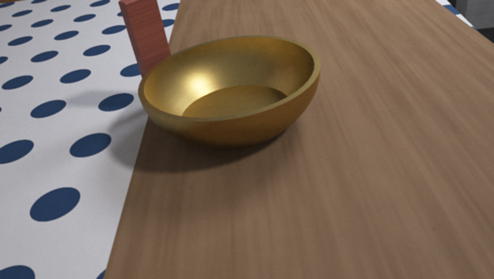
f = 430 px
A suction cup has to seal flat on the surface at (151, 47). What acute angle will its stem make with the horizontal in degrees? 0
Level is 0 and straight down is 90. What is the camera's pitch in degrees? 34
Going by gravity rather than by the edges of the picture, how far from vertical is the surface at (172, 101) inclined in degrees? 38
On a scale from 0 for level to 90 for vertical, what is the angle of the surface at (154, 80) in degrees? 80
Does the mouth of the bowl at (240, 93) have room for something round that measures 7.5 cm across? Yes.
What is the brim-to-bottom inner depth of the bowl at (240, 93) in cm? 3.0
